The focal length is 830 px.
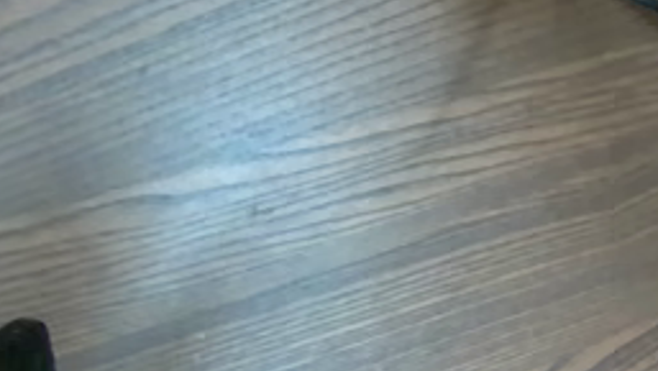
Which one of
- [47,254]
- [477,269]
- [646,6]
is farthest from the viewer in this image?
[646,6]

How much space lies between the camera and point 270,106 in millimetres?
464

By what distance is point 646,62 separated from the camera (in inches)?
20.33

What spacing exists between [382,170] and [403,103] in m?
0.041

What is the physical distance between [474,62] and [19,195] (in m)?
0.263

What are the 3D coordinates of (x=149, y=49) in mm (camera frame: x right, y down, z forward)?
(-97, -74, 452)

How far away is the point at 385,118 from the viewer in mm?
478

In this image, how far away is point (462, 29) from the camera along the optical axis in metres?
0.491

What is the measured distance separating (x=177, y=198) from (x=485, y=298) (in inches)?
7.20

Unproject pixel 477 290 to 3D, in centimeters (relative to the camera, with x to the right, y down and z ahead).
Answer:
(8.6, 5.9, 48.5)

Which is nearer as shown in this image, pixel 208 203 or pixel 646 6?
pixel 208 203

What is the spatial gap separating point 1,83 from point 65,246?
0.298 feet

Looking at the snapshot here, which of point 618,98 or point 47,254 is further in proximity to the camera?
point 618,98

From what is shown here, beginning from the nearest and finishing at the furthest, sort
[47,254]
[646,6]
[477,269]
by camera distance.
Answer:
[47,254] < [477,269] < [646,6]

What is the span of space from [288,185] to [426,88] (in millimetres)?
99

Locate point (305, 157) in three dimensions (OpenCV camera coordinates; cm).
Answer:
(-1.2, -1.7, 46.7)

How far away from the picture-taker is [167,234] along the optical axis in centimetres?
45.0

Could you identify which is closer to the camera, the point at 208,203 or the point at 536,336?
the point at 208,203

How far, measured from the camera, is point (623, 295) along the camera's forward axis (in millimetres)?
505

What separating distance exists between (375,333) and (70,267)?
165 millimetres

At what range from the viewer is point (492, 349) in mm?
486

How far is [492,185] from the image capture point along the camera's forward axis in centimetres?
49.0

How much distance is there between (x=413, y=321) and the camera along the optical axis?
0.477 meters
